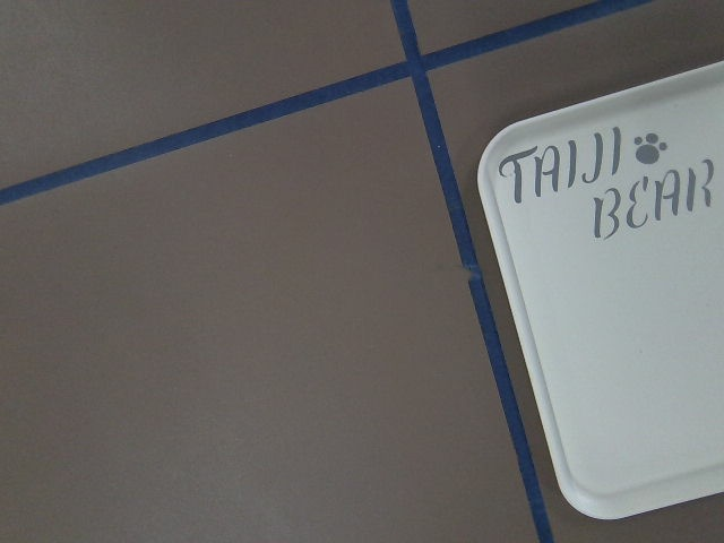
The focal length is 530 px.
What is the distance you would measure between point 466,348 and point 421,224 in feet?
0.288

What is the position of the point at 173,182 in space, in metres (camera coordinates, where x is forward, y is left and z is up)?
(0.346, 0.124, 0.060)

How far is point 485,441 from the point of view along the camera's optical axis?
1.164 ft

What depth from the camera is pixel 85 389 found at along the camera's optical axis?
1.195 feet

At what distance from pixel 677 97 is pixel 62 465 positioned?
0.477 meters

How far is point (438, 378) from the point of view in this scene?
13.86 inches

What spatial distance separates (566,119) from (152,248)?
0.914ft

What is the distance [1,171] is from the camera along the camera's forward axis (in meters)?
0.350

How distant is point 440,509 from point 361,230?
19.9 cm

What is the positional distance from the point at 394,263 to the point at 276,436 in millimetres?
144

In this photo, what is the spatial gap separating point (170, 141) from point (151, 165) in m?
0.020

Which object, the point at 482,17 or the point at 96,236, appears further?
the point at 96,236

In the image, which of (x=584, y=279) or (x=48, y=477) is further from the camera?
(x=48, y=477)

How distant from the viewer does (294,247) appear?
0.347 metres

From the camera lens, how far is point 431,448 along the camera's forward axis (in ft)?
1.173

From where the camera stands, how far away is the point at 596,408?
34.6cm

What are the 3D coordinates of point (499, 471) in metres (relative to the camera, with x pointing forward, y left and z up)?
(0.356, -0.093, -0.133)

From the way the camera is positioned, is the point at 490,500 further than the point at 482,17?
Yes

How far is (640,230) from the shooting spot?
0.334 m

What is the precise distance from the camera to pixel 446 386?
0.352m

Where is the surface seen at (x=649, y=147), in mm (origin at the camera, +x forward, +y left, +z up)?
(328, -180, 79)
